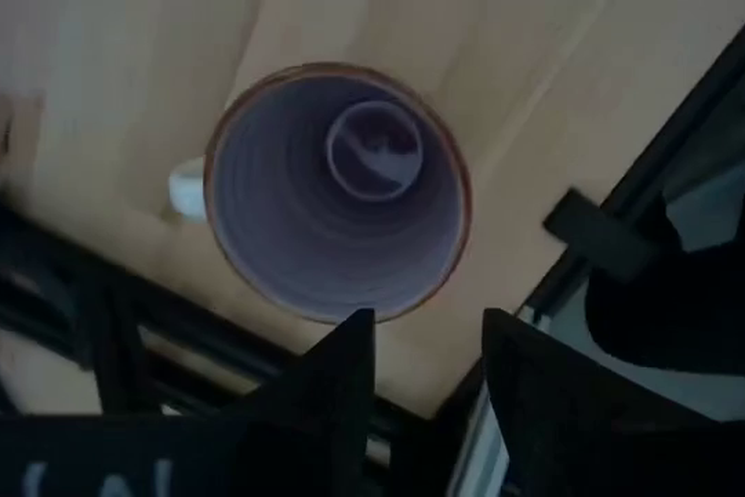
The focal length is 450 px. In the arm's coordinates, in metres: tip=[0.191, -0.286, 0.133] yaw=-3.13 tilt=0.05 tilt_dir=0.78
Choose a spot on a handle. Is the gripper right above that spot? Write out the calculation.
Handle: at (186, 177)
Spot straight below the gripper: (422, 191)
Gap right in the picture: about -0.128 m
Gap up in the picture: about 0.007 m
Picture right, in the arm's axes = (cos(yaw), sin(yaw)) = (cos(-3.13), sin(-3.13)) = (-1.000, -0.012)
Picture up, in the arm's axes = (-sin(yaw), cos(yaw)) = (0.012, -1.000)
Move = gap right * picture right + gap up * picture up = -0.128 * (-1.000, -0.012) + 0.007 * (0.012, -1.000) = (0.128, -0.005) m
New position = tip + move = (0.191, -0.286) + (0.128, -0.005) = (0.319, -0.291) m
Distance to move = sqrt(0.128^2 + (-0.005)^2) = 0.128 m
Lined up (within 0.02 m)? 0.128 >= 0.02, so no
